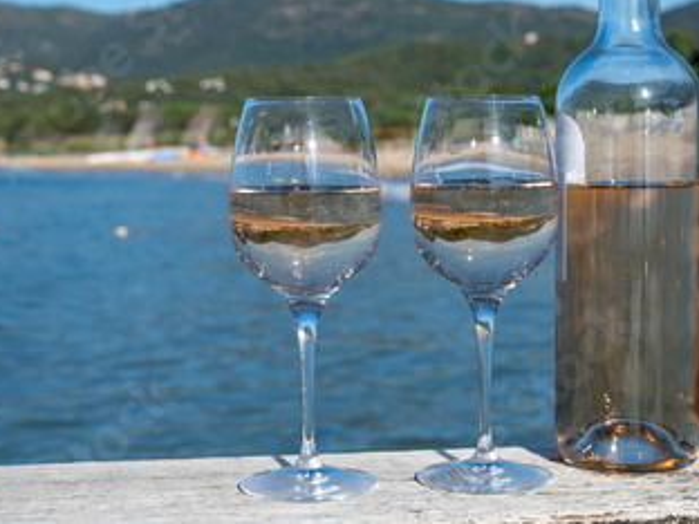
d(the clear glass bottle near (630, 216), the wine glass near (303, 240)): 0.17 m
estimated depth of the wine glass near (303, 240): 0.85 m
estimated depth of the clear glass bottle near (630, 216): 0.89 m
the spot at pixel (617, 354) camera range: 0.89 m
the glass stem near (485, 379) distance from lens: 0.85 m
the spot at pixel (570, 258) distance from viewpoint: 0.90 m
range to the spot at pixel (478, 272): 0.87 m
